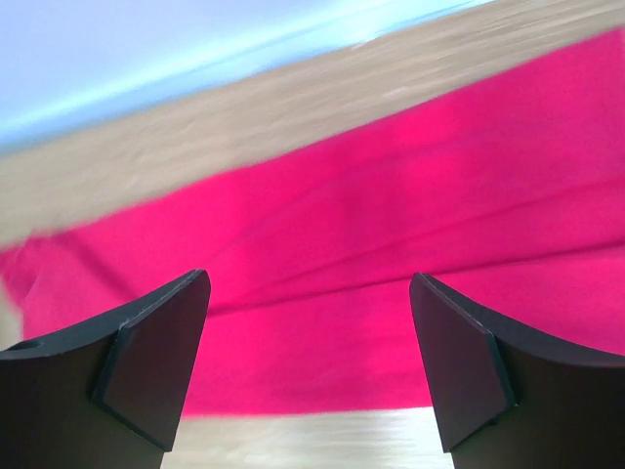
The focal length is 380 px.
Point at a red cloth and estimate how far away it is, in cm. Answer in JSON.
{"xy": [486, 188], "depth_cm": 29.5}
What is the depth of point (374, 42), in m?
0.338
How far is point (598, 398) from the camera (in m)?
0.052
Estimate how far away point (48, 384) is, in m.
0.061
